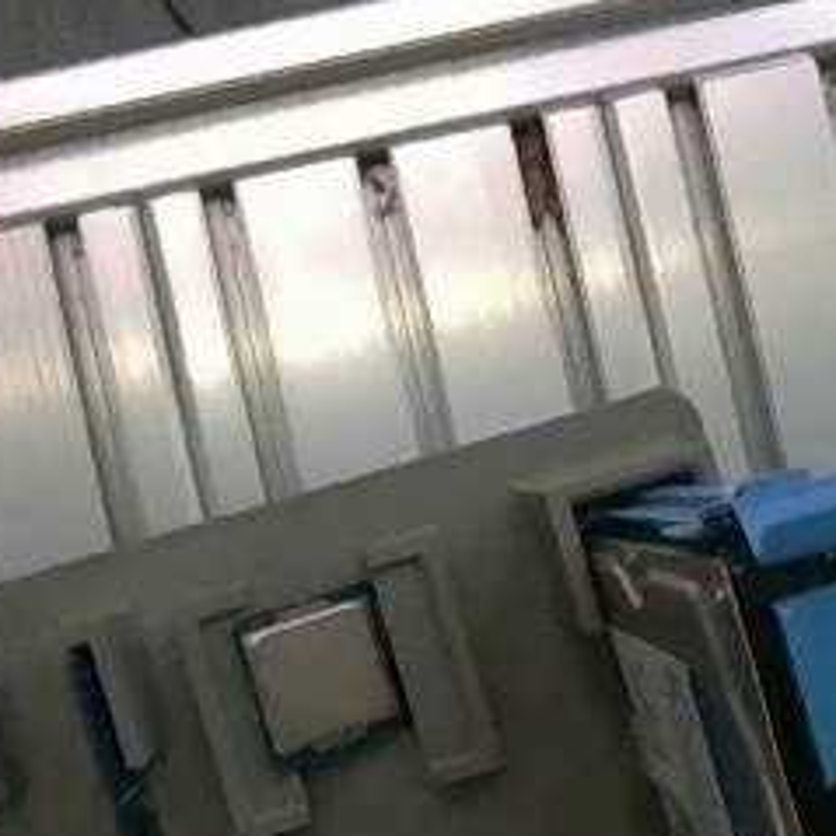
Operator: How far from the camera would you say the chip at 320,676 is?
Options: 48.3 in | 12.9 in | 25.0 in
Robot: 12.9 in
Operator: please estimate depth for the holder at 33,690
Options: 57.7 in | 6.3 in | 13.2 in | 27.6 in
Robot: 13.2 in
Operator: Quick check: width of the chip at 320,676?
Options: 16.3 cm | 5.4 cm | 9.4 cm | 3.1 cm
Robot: 3.1 cm
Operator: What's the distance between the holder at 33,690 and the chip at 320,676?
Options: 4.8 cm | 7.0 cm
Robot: 7.0 cm
